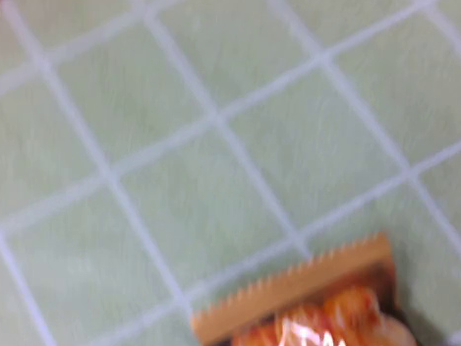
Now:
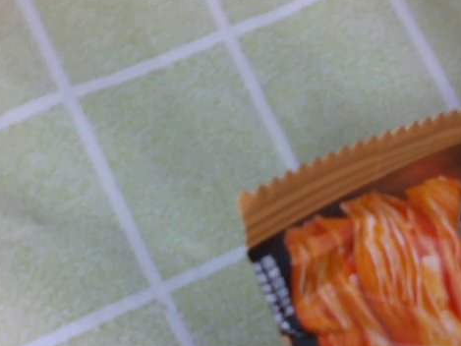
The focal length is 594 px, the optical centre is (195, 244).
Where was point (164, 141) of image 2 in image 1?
[179, 195]
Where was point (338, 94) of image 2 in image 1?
[307, 147]
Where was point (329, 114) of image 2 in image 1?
[301, 162]
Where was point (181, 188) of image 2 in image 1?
[193, 227]
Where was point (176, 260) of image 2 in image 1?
[193, 280]
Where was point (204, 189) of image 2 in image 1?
[211, 226]
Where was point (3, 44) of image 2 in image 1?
[64, 141]
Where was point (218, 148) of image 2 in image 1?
[219, 196]
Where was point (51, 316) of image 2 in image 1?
[108, 326]
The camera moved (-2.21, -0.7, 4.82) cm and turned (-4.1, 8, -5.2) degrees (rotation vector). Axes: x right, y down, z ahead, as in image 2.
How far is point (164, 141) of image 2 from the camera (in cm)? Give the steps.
Same point in image 1: (179, 195)
Lens distortion: small
Corrected for the turn = (179, 195) rotated by (4.1, -8, 5.2) degrees = (101, 146)
Parallax in x = 101 - 164 = -63 px
Pixels from centre = 101 - 195 = -94 px
Depth = (focal length * move right - pixels from centre * move ahead) / parallax = (594 * (-2.21) - (-94) * 4.82) / (-63) = (-1312.74 - (-453.08)) / (-63) = -859.66 / (-63) = 13.6 cm
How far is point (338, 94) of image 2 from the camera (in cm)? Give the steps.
Same point in image 1: (307, 147)
Lens distortion: small
Corrected for the turn = (307, 147) rotated by (4.1, -8, 5.2) degrees = (234, 112)
Parallax in x = 234 - 338 = -104 px
Pixels from centre = 234 - 195 = 39 px
Depth = (focal length * move right - pixels from centre * move ahead) / parallax = (594 * (-2.21) - 39 * 4.82) / (-104) = (-1312.74 - 187.98) / (-104) = -1500.72 / (-104) = 14.4 cm
